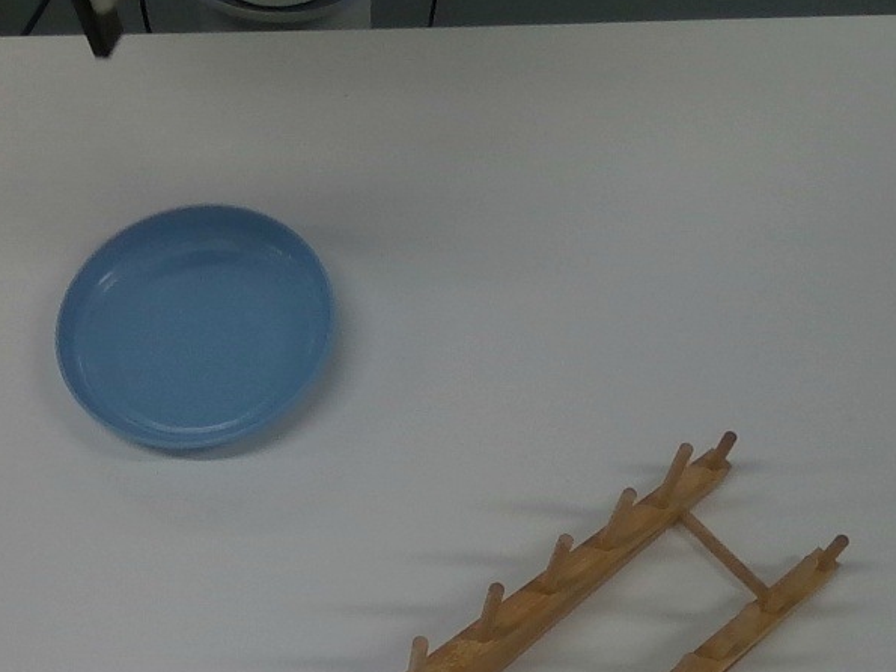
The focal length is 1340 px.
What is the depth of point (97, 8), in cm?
62.6
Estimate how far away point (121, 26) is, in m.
0.644
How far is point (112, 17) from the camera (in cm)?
63.5
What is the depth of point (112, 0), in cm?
63.2
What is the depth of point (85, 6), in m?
0.624
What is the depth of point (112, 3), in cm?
63.3
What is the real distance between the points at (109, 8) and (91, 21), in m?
0.011
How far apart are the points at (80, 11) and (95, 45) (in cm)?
1.9
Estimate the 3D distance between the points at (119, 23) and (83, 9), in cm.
2.3
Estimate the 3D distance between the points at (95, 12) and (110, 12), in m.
0.007
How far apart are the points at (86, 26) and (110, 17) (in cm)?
1.2
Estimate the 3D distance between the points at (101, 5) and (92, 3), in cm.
0.5
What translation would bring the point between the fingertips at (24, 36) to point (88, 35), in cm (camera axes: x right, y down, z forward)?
3.8, 1.0, -2.9
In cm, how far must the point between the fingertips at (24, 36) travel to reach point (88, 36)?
4.9
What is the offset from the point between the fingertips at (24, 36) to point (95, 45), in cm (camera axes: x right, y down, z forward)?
4.1, 1.4, -2.6
